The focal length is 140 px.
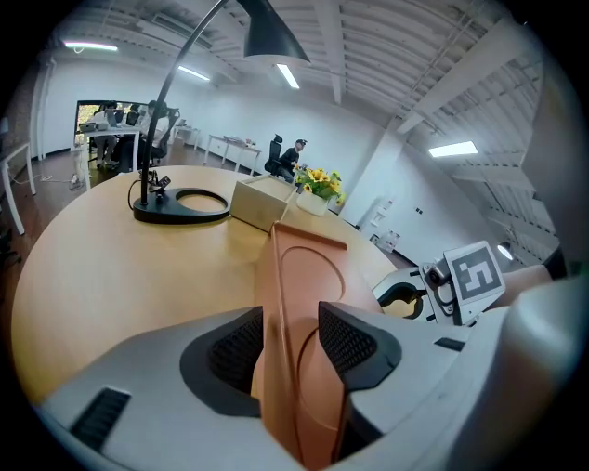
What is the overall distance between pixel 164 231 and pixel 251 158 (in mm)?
3971

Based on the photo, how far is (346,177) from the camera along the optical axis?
3101 mm

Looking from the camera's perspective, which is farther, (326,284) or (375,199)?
(375,199)

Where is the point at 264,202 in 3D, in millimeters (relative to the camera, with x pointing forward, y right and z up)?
(289, -64, 71)

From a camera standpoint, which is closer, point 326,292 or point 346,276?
point 326,292

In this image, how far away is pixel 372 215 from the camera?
3124 millimetres

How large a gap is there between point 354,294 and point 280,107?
13.820ft

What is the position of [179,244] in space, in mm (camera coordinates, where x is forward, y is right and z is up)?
(183, -179, -15)

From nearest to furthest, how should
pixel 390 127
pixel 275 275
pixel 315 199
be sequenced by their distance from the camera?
pixel 275 275
pixel 315 199
pixel 390 127

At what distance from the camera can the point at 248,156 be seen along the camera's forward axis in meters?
3.408

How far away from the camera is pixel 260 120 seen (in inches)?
116.86

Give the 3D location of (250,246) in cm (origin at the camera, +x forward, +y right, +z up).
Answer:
(25.6, -8.3, -2.1)

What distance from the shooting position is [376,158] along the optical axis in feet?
8.653

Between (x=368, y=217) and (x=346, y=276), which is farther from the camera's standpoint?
(x=368, y=217)

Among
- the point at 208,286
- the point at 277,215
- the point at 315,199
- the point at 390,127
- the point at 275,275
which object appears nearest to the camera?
the point at 275,275

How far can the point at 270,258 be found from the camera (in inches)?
6.24

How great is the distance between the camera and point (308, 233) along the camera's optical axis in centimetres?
21.2

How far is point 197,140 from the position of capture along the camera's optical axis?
3.333 m

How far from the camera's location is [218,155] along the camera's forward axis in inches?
139.65

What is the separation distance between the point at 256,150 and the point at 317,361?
134.06 inches

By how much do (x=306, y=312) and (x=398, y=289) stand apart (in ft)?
0.575

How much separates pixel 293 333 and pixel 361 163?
3659mm

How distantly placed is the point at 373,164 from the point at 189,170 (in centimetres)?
343.2
